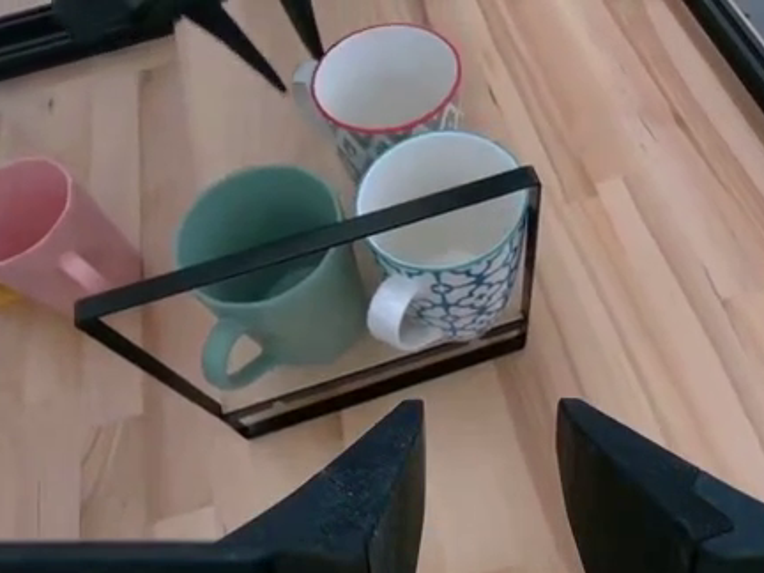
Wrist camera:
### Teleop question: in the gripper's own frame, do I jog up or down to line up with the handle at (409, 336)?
down

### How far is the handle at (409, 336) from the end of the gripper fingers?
18 cm

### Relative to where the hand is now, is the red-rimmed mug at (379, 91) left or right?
left

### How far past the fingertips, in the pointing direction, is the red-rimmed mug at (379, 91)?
29 cm

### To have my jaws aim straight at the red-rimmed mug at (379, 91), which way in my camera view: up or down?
up

